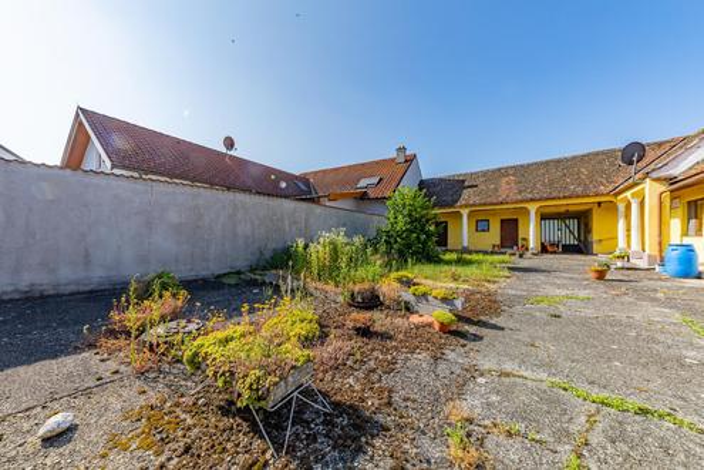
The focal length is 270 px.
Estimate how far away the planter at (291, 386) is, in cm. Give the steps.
Edges: (264, 403), (313, 367)
Actual size ≈ 37.1 cm
Size in pixels = √((313 - 264)² + (403 - 367)²) = 61 px
Distance from the camera = focal length × actual size / size in pixels = 270 × 37.1 / 61 = 164.2 cm
